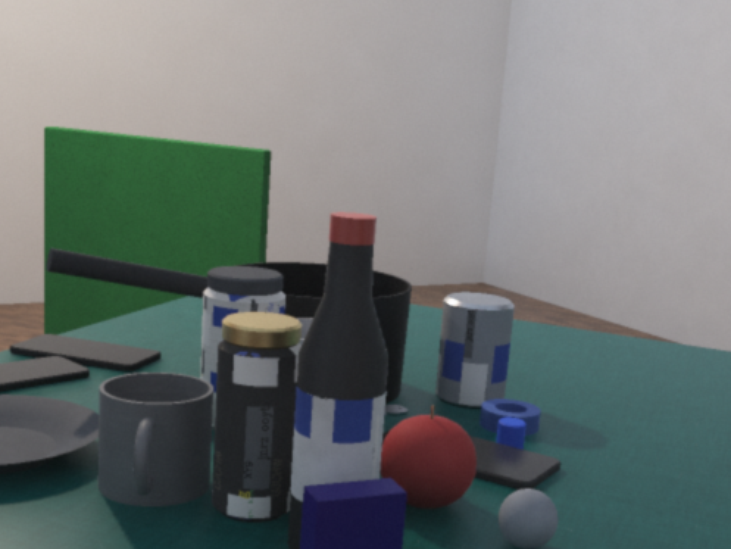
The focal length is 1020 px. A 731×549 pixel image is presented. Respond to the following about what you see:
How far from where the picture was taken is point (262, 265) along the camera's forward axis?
1.151 meters

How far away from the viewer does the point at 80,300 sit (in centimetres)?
276.5

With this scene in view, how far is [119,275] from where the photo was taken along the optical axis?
0.982 metres

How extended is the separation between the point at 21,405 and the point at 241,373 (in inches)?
11.80

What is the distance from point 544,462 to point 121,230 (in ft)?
6.527

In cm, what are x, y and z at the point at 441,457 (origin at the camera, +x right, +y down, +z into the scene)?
(5.7, 13.5, 75.2)

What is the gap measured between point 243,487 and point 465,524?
168 millimetres

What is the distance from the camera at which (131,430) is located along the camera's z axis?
74.7 cm

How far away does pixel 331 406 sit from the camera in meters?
0.662

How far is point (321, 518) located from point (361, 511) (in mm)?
27

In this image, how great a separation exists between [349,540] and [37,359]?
56.4 cm

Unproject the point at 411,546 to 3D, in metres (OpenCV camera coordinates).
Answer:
(0.032, 0.192, 0.714)

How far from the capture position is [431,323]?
4.742ft

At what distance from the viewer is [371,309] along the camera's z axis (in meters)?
0.672

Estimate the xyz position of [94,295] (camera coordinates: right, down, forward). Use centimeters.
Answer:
(-71.0, 5.6, 274.6)

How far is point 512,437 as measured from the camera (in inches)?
36.20

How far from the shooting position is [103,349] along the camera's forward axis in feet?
3.773

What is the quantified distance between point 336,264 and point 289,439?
14.8 centimetres
